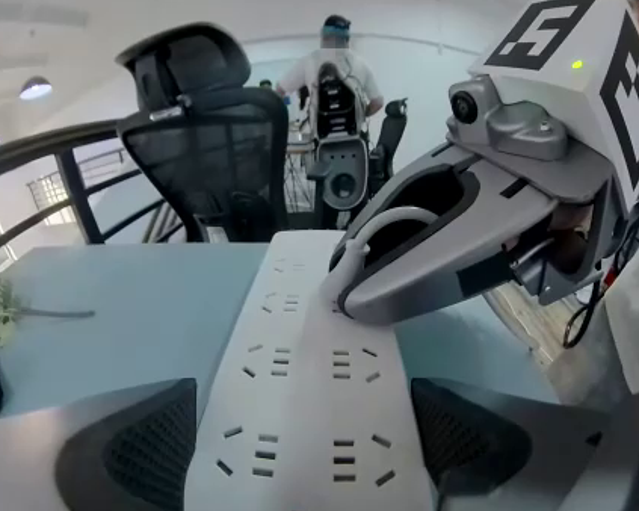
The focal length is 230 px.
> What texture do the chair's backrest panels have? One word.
Mesh
> Tell me the distance from the camera to the white power strip at (x=305, y=380). Tell me briefly.
9.1cm from the camera.
> Tell which is farther away: point (x=216, y=297) or the sockets at (x=343, y=369). Answer in a sentence.
Point (x=216, y=297) is the more distant one.
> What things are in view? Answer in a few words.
Power strip, grippers, table, office chairs, person, railing
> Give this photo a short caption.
Gripper holding a plug at a power strip
> Find how much deeper point (x=446, y=368) is than point (x=517, y=265) in this image. Tell me briefly.
Around 5.4cm deeper.
